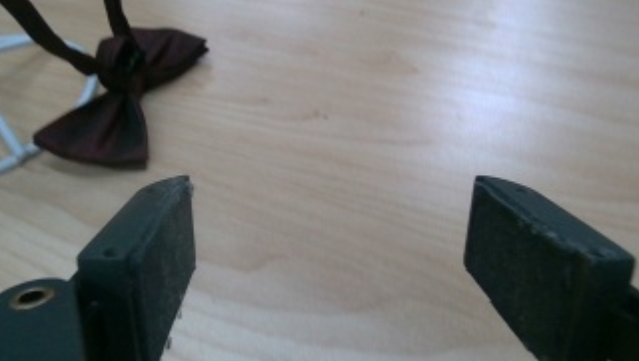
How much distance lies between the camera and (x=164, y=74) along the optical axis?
10.47 inches

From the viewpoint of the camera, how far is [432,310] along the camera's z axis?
6.97 inches

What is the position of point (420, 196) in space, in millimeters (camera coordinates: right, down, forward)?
(49, 8, 214)

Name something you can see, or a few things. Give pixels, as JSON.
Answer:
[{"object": "bow tie", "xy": [118, 94]}]

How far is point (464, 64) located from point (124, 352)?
0.875ft

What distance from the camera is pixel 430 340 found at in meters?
0.17

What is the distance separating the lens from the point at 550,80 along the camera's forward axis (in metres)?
0.27

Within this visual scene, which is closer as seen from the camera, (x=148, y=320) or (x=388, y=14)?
(x=148, y=320)

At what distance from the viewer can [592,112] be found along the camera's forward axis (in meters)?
0.25

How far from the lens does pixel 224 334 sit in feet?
0.55

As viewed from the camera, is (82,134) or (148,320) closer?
(148,320)

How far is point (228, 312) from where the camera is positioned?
0.17 meters

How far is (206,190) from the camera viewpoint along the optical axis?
215mm

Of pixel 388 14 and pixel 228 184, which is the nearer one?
pixel 228 184

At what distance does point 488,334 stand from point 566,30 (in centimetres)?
23.6

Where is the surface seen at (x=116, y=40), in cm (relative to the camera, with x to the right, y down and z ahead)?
(-11.2, -7.7, 23.3)

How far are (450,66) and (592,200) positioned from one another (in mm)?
115

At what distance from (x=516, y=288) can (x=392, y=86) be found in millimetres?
197
